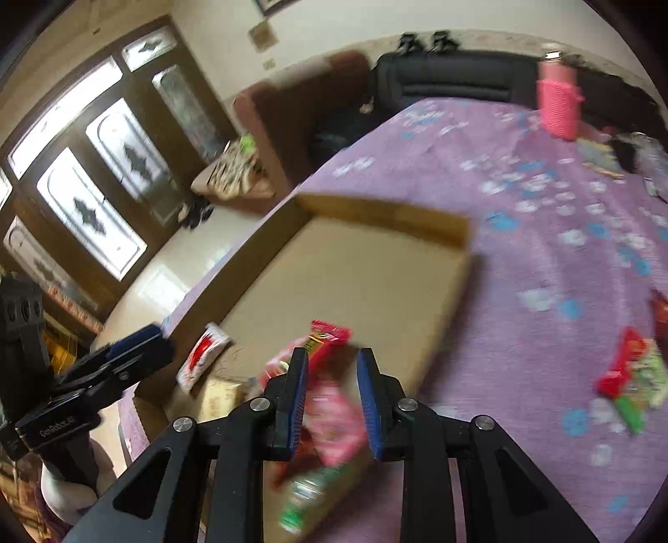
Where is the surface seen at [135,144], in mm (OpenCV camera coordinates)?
(-2090, -1550, 1844)

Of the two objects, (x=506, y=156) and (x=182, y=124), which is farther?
(x=182, y=124)

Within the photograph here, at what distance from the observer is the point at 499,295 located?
0.569 feet

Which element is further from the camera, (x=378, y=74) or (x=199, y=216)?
(x=199, y=216)

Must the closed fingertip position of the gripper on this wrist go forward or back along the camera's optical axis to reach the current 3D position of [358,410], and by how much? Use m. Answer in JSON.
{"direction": "forward", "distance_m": 0.022}

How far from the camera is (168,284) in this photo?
2017 millimetres

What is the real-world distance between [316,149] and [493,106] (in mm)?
1016

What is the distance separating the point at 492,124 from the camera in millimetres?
330

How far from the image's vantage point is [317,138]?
46.62 inches

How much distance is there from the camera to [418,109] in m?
0.44

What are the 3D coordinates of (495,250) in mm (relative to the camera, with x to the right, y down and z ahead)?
(150, -34, 196)

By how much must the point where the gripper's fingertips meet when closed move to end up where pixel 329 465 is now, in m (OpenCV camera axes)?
(-0.001, 0.073, 0.002)

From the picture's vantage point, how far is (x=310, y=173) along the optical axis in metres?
1.36

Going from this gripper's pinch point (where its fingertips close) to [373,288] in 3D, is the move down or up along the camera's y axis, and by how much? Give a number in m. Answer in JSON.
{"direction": "up", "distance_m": 0.036}

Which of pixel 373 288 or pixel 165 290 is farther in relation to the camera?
pixel 165 290

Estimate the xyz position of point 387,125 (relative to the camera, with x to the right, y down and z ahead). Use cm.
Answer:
(11.4, -32.2, 42.5)

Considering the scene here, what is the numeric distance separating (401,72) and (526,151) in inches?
50.15

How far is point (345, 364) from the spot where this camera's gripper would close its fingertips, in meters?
0.06

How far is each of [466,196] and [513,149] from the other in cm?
17.1

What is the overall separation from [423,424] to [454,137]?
42.1 centimetres

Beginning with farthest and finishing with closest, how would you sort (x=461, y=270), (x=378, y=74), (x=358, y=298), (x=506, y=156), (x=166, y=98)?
(x=166, y=98), (x=378, y=74), (x=506, y=156), (x=358, y=298), (x=461, y=270)

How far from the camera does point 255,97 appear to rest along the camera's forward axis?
912 millimetres

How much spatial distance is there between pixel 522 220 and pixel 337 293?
202mm

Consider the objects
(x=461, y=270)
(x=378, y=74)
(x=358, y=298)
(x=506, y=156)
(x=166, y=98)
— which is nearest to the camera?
(x=461, y=270)

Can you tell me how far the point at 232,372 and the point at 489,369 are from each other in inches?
8.29

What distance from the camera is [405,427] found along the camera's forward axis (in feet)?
0.23

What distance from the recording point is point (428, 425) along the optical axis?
6.7cm
